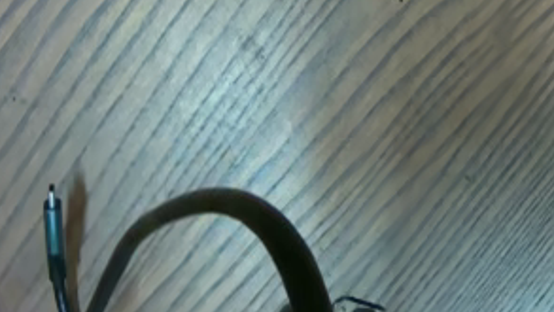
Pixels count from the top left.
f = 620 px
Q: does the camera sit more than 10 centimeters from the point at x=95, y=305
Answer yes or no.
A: yes
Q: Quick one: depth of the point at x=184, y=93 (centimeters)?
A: around 27.2 centimeters
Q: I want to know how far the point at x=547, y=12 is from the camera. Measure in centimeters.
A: around 25.1 centimeters
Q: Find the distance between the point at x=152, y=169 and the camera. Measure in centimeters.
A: around 27.7 centimeters
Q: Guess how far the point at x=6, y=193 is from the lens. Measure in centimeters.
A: around 28.5 centimeters
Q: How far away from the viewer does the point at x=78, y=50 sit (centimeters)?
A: around 27.3 centimeters
